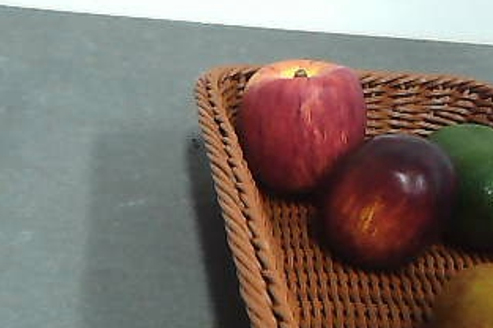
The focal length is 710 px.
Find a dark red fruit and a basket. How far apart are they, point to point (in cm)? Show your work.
Dark red fruit: pixel (388, 196), depth: about 32.1 cm
Basket: pixel (276, 327), depth: about 22.7 cm
Difference across the image: about 8.0 cm
Depth difference = 32.1 - 22.7 = 9.4 cm
Total distance = sqrt(difference across the image^2 + depth difference^2) = sqrt(8.0^2 + 9.4^2) = 12.3 cm
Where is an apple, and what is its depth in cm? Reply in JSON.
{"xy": [301, 125], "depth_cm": 36.4}
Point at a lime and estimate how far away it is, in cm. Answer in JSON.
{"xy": [492, 180], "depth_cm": 34.3}
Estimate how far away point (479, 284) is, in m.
0.271
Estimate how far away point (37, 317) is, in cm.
31.3
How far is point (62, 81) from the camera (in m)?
0.547
